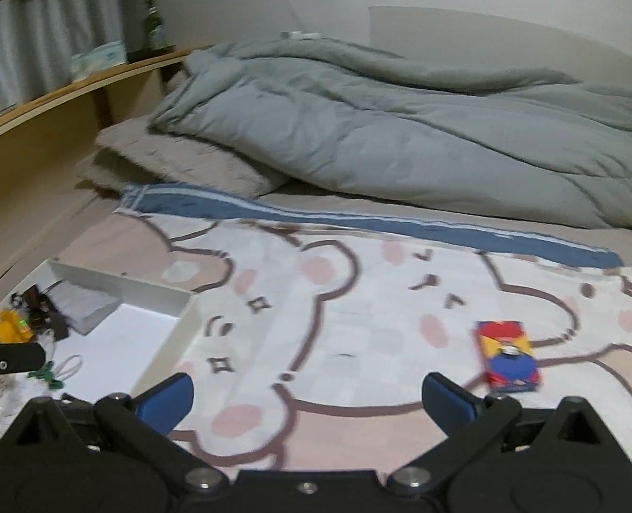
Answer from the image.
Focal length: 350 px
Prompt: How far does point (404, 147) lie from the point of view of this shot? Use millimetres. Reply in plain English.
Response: 645 mm, roughly.

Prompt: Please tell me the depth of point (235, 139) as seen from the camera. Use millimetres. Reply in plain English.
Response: Point (235, 139) sits about 668 mm away.

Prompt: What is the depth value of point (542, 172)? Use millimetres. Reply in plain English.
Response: That's 564 mm.

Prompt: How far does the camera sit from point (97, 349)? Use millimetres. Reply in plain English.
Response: Point (97, 349) sits about 385 mm away.

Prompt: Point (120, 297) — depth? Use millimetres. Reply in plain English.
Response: It's about 453 mm away.

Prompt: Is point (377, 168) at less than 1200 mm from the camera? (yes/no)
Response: yes

